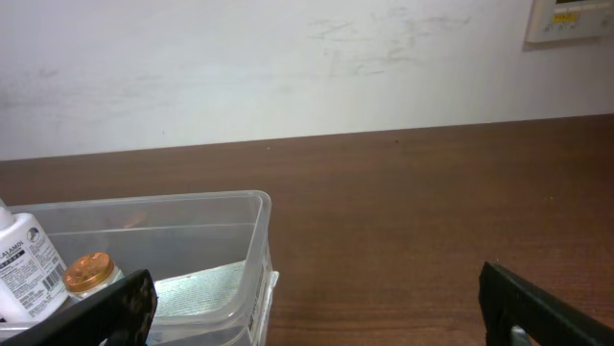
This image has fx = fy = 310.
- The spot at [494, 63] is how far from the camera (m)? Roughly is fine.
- approx. 0.54 metres
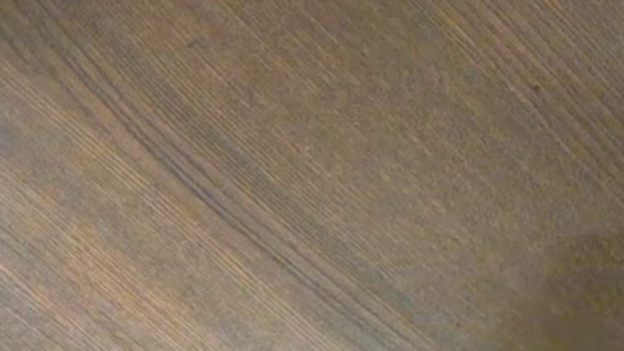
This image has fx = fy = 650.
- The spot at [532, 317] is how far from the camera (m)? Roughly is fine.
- approx. 0.40 metres
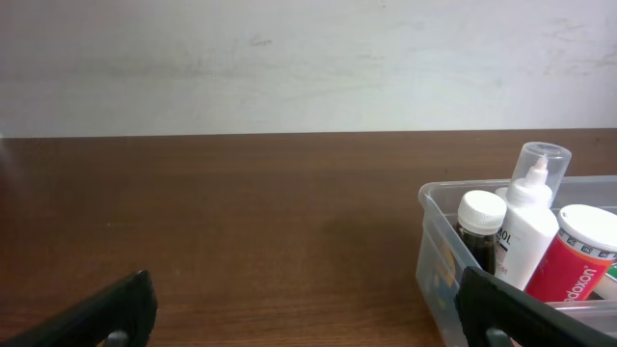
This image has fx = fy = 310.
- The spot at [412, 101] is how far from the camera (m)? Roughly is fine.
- approx. 0.61 metres
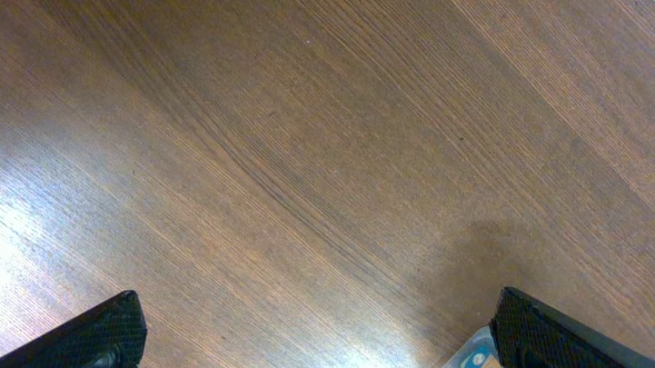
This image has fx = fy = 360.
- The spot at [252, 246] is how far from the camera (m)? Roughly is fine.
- approx. 0.38 metres
